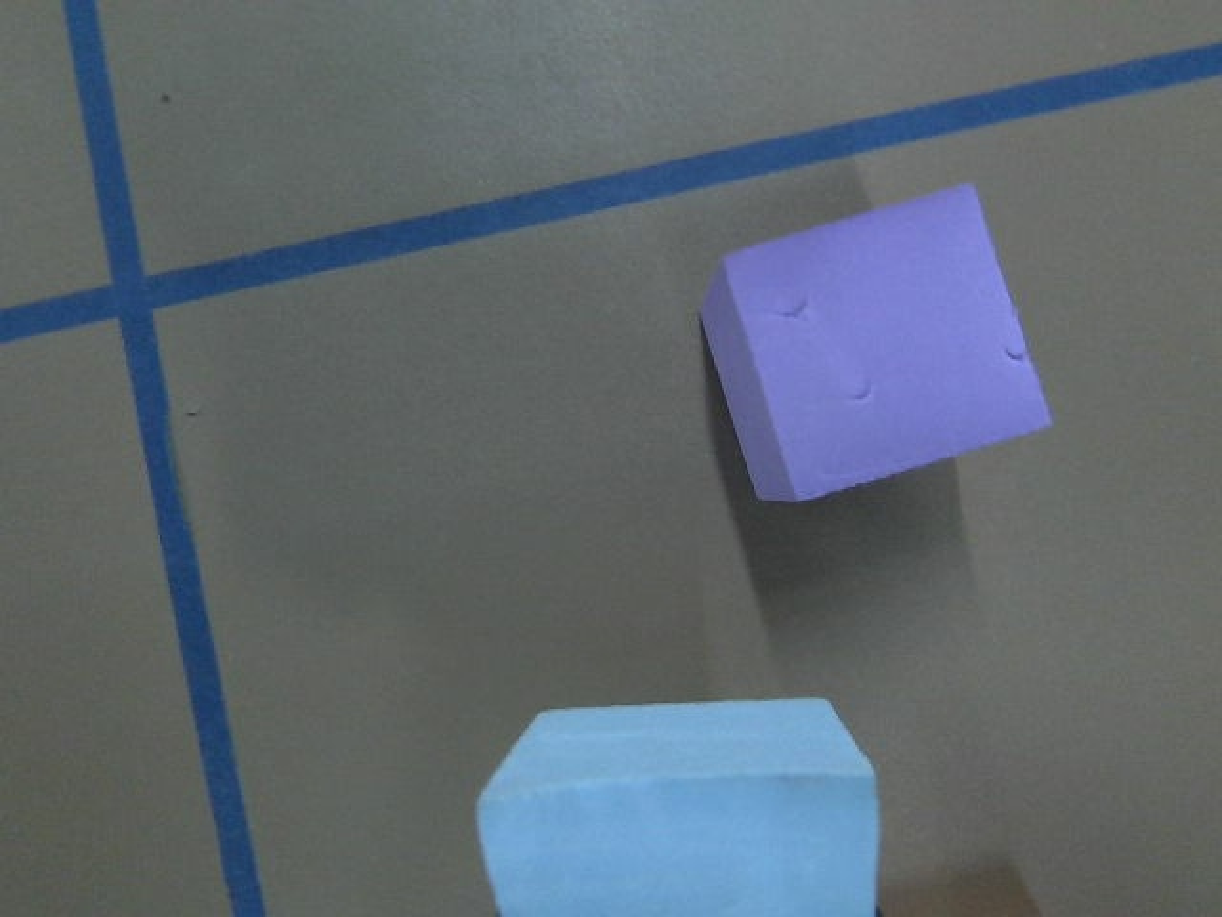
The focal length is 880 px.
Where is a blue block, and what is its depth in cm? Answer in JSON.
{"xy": [736, 807], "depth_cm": 12.8}
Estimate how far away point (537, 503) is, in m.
0.26
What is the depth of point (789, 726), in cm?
14.7
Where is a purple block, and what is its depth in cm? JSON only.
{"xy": [867, 344], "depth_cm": 19.6}
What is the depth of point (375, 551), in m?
0.26
